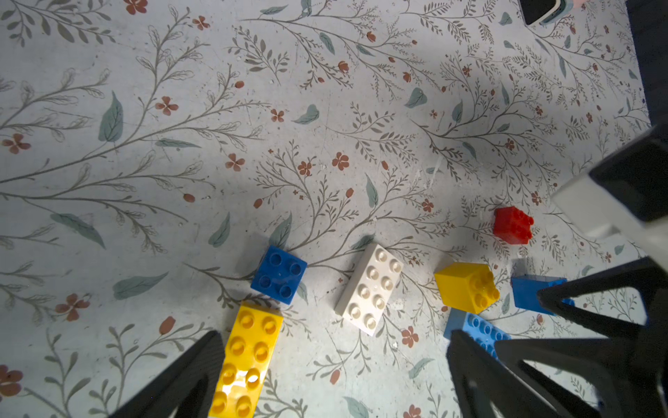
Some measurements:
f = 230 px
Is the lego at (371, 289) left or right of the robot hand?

For the lego at (371, 289), it's right.

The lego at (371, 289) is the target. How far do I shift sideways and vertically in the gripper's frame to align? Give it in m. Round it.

To center the lego at (371, 289) on the tool axis, the gripper moves 0.03 m to the right and 0.06 m down.

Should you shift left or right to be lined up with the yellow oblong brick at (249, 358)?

It's left for the yellow oblong brick at (249, 358).

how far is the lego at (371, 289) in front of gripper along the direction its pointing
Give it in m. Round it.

Looks like 0.08 m.

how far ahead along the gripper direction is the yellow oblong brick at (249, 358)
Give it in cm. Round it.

The yellow oblong brick at (249, 358) is 4 cm ahead.

